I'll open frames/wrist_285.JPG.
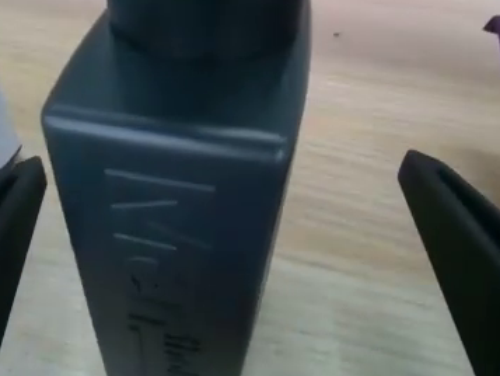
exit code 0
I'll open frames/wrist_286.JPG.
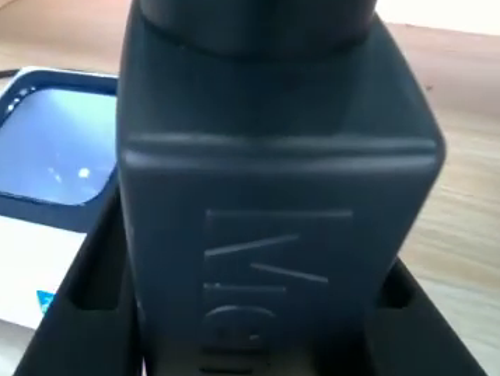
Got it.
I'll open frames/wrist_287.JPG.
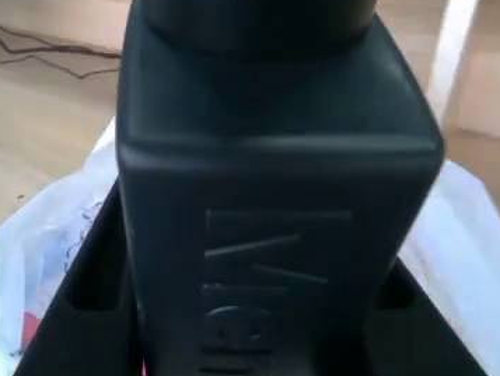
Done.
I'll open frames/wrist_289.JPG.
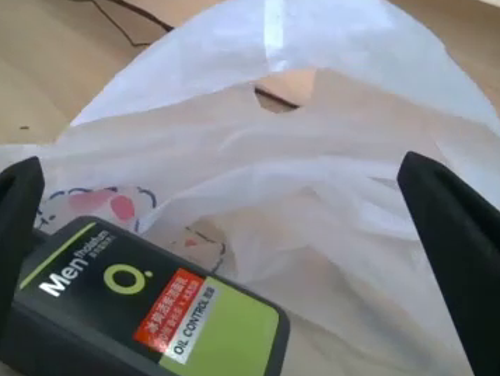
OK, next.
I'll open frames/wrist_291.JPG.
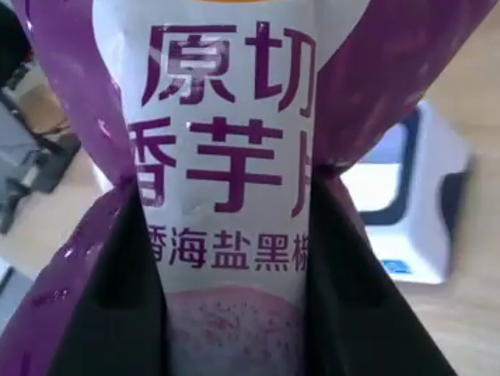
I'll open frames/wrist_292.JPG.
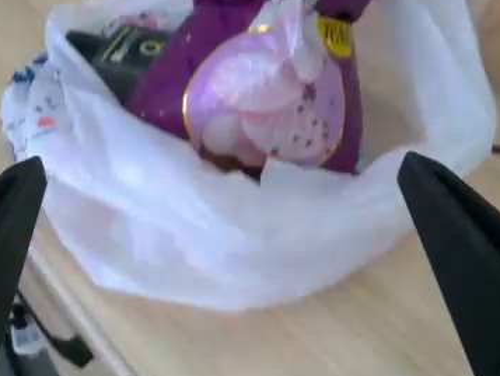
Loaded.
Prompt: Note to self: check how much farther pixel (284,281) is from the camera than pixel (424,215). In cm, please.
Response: Approximately 9.8 centimetres

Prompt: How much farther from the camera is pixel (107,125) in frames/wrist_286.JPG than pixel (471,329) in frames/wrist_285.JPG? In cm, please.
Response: 11.1 centimetres

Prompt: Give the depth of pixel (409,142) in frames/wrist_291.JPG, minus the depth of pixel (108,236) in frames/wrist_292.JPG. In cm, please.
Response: 10.2 centimetres

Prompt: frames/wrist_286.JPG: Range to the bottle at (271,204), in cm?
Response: Approximately 5.7 centimetres

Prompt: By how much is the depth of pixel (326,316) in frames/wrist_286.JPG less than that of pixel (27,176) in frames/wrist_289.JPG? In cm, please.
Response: 2.5 centimetres

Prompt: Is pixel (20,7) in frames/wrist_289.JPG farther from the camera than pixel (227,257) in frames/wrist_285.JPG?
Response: Yep

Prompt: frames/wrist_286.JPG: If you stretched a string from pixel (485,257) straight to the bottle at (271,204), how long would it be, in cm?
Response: Approximately 23.2 centimetres

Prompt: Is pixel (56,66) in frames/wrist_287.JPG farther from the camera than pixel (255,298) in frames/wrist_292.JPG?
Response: Yep

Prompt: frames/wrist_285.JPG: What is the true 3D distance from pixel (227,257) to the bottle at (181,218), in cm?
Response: Approximately 1.1 centimetres

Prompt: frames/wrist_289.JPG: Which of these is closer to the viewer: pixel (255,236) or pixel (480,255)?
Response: Pixel (480,255)

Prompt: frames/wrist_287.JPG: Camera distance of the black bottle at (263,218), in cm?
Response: Approximately 5.7 centimetres

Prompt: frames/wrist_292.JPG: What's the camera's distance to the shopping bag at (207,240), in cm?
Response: Approximately 22.0 centimetres

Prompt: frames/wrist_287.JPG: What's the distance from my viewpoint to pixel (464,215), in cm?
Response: Approximately 25.7 centimetres

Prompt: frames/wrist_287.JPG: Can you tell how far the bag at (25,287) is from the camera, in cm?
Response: Approximately 25.4 centimetres

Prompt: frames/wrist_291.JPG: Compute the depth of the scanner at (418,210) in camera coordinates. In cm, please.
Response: Approximately 31.0 centimetres

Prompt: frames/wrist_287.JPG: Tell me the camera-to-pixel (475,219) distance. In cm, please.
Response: Approximately 25.7 centimetres

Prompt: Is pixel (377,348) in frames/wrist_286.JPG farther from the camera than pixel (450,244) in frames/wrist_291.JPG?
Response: Nope

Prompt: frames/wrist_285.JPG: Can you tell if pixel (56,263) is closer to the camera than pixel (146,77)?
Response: Nope

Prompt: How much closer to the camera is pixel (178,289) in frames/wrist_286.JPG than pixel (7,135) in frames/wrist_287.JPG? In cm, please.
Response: 43.5 centimetres

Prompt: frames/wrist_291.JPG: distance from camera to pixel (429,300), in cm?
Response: Approximately 30.9 centimetres

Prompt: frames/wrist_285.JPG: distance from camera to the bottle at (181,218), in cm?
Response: Approximately 7.3 centimetres

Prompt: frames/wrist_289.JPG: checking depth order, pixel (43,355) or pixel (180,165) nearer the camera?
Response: Pixel (43,355)

